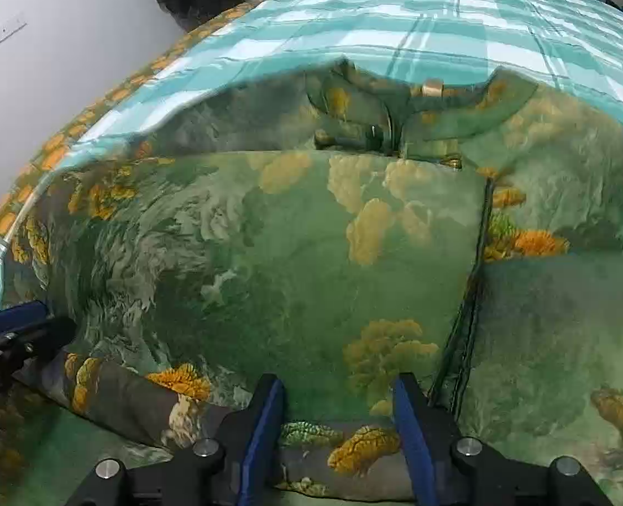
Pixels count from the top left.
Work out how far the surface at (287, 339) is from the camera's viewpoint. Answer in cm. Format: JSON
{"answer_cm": 11}
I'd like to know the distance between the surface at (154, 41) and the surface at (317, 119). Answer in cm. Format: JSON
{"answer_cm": 206}
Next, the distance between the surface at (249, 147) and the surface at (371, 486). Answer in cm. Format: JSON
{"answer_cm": 20}
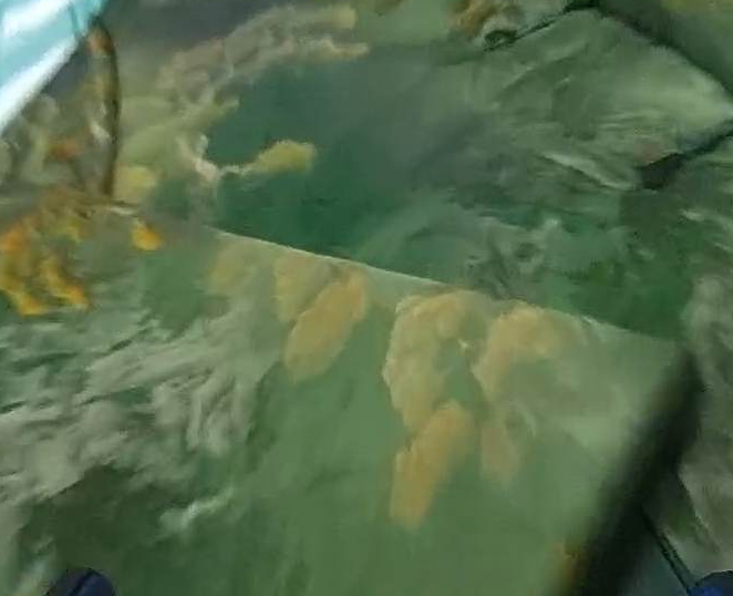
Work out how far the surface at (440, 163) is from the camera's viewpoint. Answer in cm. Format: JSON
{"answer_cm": 21}
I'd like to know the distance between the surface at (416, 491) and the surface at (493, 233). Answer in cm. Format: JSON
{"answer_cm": 8}
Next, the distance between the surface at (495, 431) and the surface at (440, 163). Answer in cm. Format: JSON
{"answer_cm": 10}
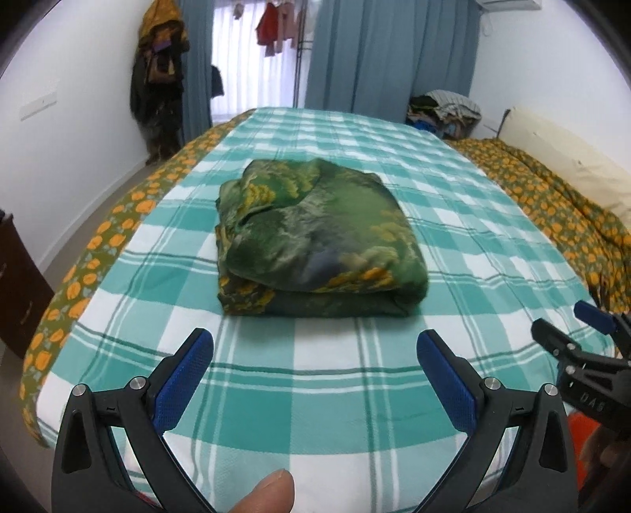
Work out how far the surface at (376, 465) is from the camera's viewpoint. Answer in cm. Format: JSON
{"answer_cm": 16}
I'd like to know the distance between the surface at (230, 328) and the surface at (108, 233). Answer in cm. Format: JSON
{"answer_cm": 35}
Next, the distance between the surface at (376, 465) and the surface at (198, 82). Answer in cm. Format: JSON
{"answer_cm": 256}
